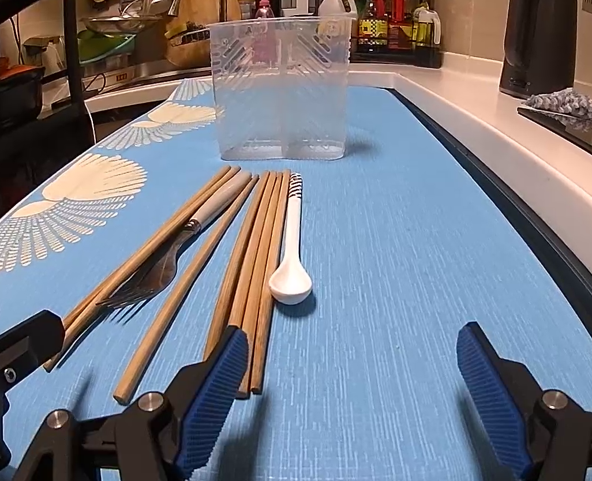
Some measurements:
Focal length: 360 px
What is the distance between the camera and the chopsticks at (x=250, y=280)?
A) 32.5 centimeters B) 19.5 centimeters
B
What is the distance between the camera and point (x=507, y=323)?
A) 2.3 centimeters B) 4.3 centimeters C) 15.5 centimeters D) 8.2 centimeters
C
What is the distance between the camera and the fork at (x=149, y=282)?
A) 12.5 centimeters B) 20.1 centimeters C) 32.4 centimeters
B
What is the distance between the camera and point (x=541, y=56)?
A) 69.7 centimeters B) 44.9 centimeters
B
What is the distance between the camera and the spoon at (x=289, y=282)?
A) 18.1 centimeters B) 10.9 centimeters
A
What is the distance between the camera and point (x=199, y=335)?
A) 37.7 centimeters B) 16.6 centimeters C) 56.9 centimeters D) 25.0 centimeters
B
